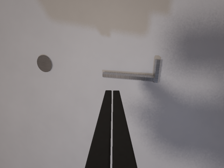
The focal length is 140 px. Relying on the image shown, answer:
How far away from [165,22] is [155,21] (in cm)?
1.0

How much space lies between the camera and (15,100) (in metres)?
0.241

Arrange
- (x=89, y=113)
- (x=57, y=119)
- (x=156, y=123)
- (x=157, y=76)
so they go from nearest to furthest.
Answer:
(x=157, y=76) < (x=156, y=123) < (x=89, y=113) < (x=57, y=119)

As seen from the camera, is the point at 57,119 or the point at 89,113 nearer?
the point at 89,113

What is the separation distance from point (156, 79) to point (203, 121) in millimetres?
79

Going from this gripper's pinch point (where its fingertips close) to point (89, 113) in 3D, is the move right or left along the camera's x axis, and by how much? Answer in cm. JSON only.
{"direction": "left", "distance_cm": 3.4}

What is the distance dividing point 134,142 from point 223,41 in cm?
16.4

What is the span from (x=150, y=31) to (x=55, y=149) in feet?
0.826

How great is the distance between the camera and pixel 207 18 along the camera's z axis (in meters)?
0.137

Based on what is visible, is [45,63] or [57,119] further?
[57,119]

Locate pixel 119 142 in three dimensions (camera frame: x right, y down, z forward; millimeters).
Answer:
(3, 26, 62)

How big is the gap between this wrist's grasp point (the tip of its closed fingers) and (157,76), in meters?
0.080

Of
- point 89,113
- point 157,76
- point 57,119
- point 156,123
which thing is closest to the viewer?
point 157,76

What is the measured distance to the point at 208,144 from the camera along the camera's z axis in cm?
17.6

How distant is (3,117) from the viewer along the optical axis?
263mm

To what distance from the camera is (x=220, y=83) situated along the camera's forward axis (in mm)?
151

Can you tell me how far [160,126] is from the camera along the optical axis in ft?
0.610

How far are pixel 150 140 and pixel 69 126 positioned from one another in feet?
0.423

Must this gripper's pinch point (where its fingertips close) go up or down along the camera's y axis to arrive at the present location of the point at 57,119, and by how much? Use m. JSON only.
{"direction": "down", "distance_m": 0.048}

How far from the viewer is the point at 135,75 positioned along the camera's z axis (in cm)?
16.8

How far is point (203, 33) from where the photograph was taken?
0.141 metres

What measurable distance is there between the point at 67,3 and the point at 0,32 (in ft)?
0.390

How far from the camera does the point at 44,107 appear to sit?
0.229m

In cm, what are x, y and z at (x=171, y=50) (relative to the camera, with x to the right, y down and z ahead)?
(6.6, -3.8, 15.4)

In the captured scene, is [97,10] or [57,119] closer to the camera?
[97,10]

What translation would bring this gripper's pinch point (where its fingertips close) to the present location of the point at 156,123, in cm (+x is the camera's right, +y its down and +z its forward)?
(5.9, 4.4, 8.4)

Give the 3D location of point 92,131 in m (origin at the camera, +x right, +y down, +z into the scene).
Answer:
(-0.031, 0.075, 0.218)
